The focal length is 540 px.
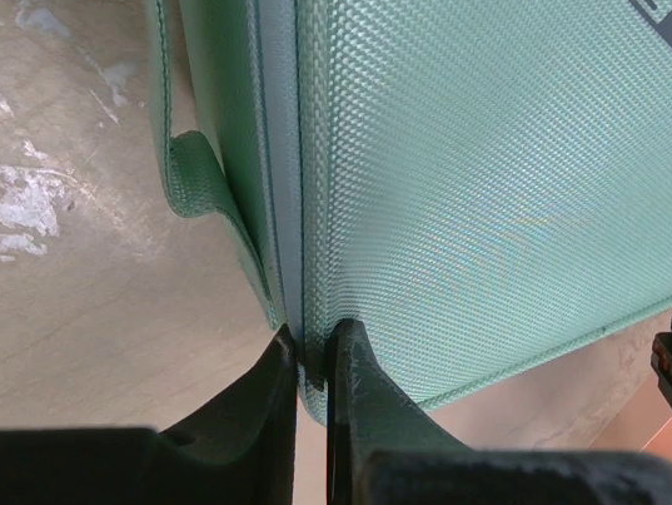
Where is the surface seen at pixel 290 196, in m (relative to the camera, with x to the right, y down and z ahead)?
(-0.009, -0.012, 0.111)

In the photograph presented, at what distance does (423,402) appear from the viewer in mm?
180

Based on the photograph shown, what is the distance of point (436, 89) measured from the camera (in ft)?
0.365

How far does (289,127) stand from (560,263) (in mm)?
104

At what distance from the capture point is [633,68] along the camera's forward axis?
0.129 metres

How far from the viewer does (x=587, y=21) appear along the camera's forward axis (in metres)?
0.116

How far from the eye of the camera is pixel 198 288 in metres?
0.224

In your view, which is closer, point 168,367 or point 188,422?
point 188,422

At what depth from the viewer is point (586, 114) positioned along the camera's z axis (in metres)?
0.133

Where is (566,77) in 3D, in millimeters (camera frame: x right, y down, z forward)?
(54, -41, 124)

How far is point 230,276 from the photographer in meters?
0.226

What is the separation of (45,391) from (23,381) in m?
0.011

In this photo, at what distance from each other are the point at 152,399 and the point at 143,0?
0.175 metres

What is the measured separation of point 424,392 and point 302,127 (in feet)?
0.351

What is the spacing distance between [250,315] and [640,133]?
0.561 ft

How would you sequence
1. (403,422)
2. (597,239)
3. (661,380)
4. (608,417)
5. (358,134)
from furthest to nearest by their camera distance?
(608,417) > (661,380) > (597,239) > (358,134) > (403,422)

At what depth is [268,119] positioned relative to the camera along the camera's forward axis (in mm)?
105

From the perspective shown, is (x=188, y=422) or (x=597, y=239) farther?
(x=597, y=239)

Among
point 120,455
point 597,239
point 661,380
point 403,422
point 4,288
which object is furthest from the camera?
point 661,380

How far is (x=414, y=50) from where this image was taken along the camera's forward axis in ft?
0.342

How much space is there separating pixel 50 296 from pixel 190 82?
95 mm

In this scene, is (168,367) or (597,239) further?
(168,367)

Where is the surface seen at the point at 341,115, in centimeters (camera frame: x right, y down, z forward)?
(0.1, -2.6, 10.4)
